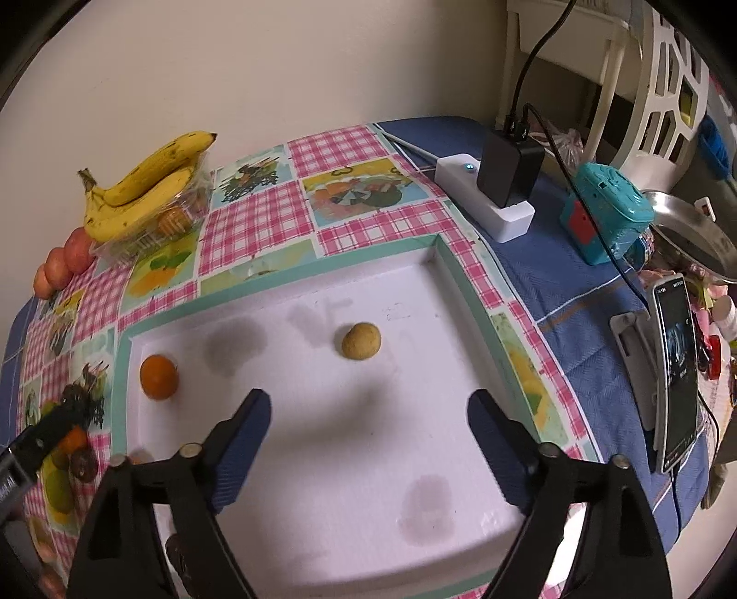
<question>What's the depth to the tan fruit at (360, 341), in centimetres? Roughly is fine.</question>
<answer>about 17 cm</answer>
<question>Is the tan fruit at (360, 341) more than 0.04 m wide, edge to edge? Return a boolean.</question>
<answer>false</answer>
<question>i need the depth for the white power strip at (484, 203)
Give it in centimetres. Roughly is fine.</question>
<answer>about 23 cm</answer>
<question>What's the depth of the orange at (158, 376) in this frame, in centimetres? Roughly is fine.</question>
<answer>about 16 cm</answer>
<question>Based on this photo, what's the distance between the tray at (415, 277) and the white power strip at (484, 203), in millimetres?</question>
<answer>about 102 mm</answer>
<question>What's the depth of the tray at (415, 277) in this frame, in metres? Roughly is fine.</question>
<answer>about 0.22 m</answer>
